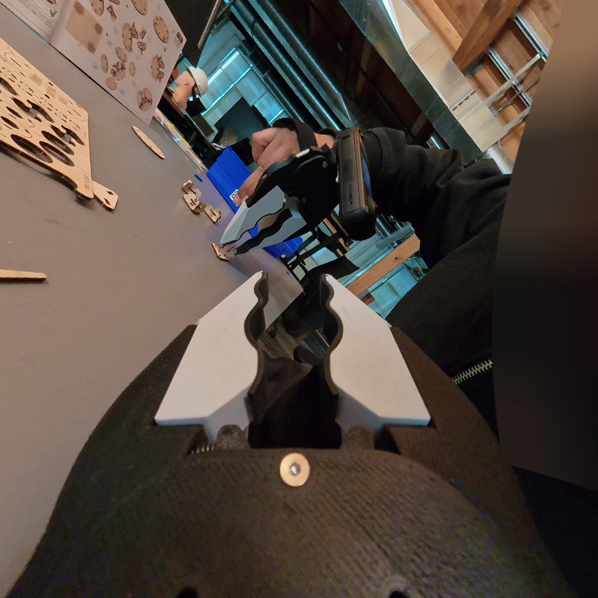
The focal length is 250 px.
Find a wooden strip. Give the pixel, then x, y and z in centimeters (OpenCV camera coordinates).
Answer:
(22,275), at (-10.1, -0.8, 9.2)

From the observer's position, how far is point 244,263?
0.400m

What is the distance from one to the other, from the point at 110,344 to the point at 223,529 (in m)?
0.095

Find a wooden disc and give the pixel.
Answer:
(148, 141)

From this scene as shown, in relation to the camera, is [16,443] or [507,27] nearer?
[16,443]

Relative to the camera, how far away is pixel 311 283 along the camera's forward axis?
2252 millimetres

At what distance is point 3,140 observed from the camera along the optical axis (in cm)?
12.4

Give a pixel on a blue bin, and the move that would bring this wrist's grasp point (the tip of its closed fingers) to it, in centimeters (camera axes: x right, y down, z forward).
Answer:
(226, 174), offset (-20.2, -33.2, 54.6)

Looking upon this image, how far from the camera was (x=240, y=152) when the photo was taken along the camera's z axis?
2.399 metres

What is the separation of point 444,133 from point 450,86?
374mm

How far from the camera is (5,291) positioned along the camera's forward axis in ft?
0.283

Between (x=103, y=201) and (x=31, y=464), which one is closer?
(x=31, y=464)

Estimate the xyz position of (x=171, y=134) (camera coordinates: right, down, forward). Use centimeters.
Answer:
(-30.4, -39.0, 59.6)

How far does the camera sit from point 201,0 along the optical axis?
1.546ft

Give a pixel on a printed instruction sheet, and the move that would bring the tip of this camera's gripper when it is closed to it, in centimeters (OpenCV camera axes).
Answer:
[122, 48], offset (-26.7, -36.4, 22.7)

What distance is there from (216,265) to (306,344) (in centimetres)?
319.2

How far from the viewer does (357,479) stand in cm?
4.9

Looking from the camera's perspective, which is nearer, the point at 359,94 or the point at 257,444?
the point at 257,444

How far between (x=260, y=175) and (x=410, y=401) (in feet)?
0.932

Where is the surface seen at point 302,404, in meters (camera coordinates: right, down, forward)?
(0.003, 0.100, 0.238)

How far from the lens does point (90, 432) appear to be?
3.15 inches
